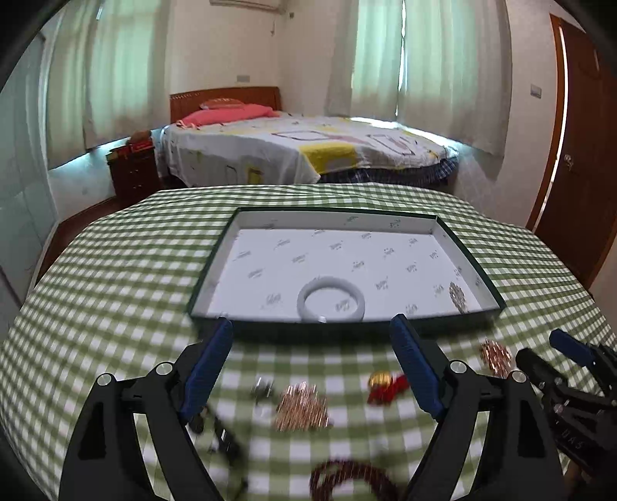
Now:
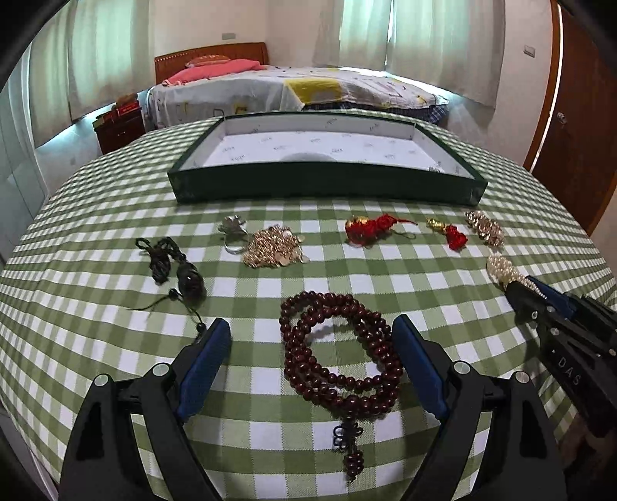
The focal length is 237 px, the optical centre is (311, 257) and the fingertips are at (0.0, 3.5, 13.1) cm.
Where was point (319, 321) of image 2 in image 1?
[343, 483]
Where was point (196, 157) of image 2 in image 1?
[212, 272]
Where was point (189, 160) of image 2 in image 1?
[205, 282]
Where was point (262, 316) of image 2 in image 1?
[295, 477]
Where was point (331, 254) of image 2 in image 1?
[354, 417]
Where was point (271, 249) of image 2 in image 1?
[300, 414]
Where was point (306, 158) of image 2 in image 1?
[328, 290]
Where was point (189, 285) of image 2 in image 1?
[225, 442]
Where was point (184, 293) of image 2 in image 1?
[221, 447]
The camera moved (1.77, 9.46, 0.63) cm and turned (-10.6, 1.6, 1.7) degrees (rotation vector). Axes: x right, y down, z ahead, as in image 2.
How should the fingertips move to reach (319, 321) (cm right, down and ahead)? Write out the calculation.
In image 1: (343, 483)
Lens distortion: too large to triangulate
Estimated depth ≈ 12.3 cm
Right of the camera = (x − centre x) × depth / focal length = (319 − 311) × 12.3 / 237 = 0.4 cm
Down from the camera = (y − centre y) × depth / focal length = (321 − 257) × 12.3 / 237 = 3.3 cm
Offset = (right, down, depth) − fingertips = (0.4, 3.3, 12.3) − (0.0, 3.5, 13.1) = (0.4, -0.2, -0.8) cm
Between the fingers? yes
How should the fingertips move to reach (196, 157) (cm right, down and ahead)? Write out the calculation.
In image 1: (212, 272)
Lens distortion: too large to triangulate
Estimated depth ≈ 23.6 cm
Right of the camera ≈ -13.5 cm
Down from the camera ≈ -11.8 cm
Offset = (right, down, depth) − fingertips = (-13.5, -11.8, 23.6) − (0.0, 3.5, 13.1) = (-13.5, -15.3, 10.5) cm
Between the fingers? no
